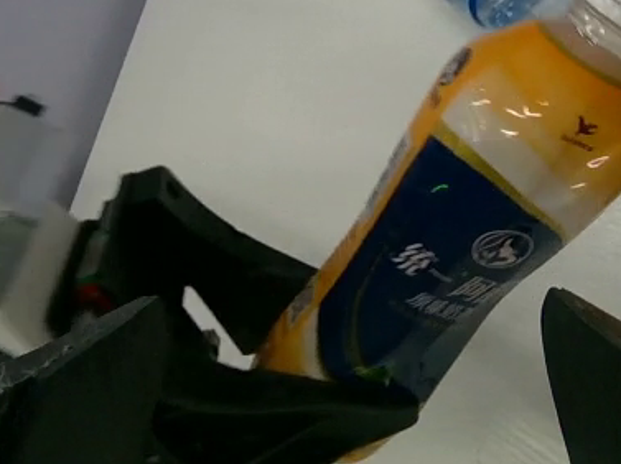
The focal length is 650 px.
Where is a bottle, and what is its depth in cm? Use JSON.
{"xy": [522, 142], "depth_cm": 17.6}
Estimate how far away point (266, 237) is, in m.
0.520
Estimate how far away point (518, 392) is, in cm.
36.7
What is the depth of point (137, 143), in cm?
67.0
